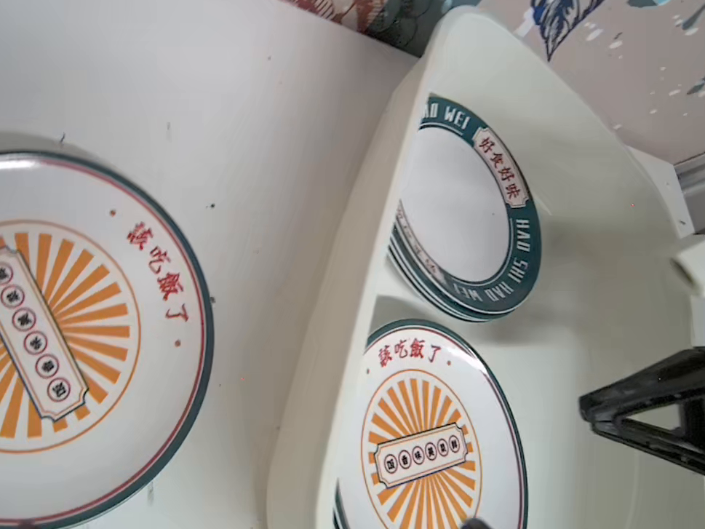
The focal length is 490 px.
> Of the orange-sunburst plate at (17,340) and the point at (156,138), is the latter farther from the camera? (Y/N)
Y
> What distance separates the sunburst plate at (430,456) from the camera (meters)?
0.369
> how far away is the green-banded plate at (457,215) from the camera in this shot
[meters]
0.452
> Calculate the distance from the green-banded plate at (457,215) to the orange-sunburst plate at (17,340). [meters]
0.352
> How much is the distance from the point at (156,138) to the sunburst plate at (430,456) (meters)?
0.281
